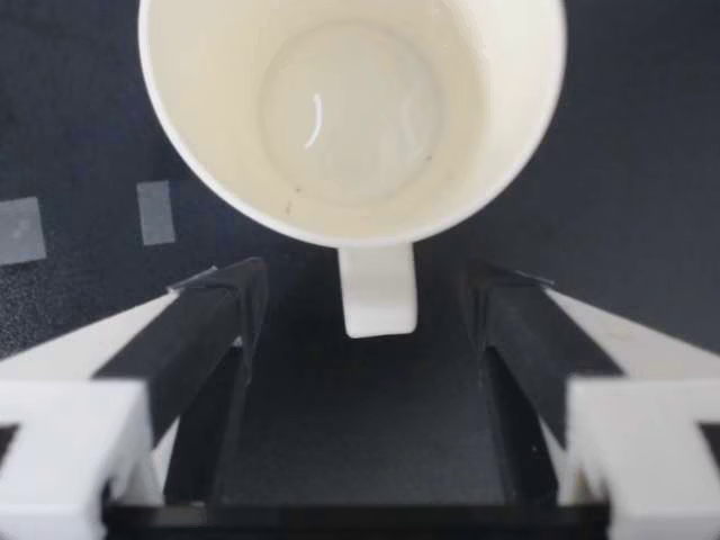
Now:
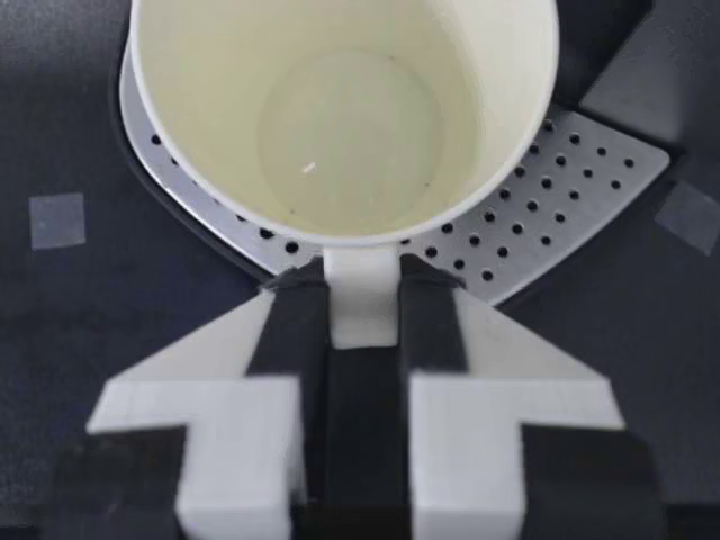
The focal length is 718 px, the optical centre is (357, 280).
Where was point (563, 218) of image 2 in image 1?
out of view
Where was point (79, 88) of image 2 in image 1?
out of view
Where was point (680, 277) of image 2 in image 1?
out of view
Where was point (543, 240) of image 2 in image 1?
out of view
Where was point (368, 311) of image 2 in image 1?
moved
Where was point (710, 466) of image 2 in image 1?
out of view
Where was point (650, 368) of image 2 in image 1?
out of view
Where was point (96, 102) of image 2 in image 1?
out of view
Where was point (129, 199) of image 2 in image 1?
out of view
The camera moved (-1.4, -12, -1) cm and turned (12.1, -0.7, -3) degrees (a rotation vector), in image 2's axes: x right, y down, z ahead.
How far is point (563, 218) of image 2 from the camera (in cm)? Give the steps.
Match in image 1: out of view, so can't triangulate
Depth by eye ≈ 22.4 cm
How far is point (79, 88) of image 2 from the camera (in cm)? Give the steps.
Match in image 1: out of view, so can't triangulate
Depth by eye ≈ 26.0 cm
